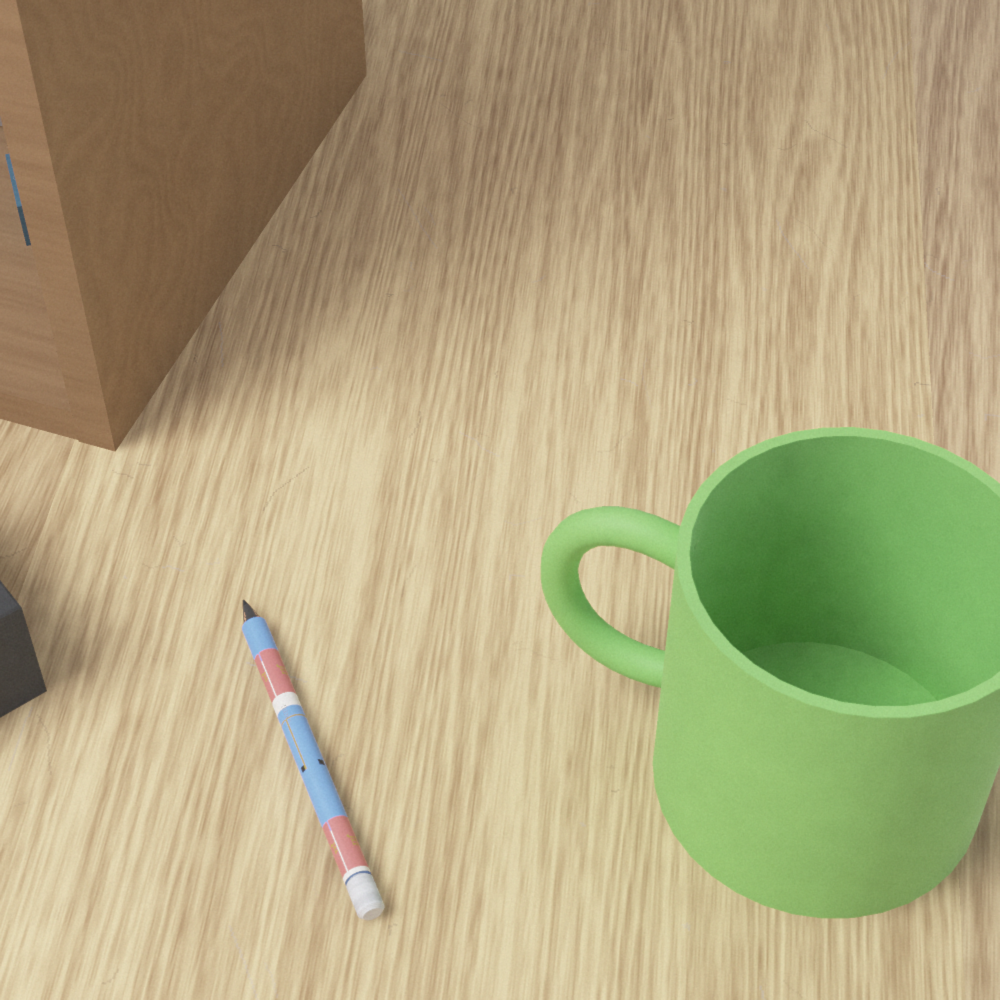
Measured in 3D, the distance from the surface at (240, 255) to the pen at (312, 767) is 208 mm.
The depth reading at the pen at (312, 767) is 492 mm.
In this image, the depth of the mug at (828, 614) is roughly 513 mm.
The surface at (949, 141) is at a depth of 677 mm.
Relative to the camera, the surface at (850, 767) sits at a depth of 421 mm.
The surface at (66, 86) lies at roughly 489 mm from the camera.
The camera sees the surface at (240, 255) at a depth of 630 mm.
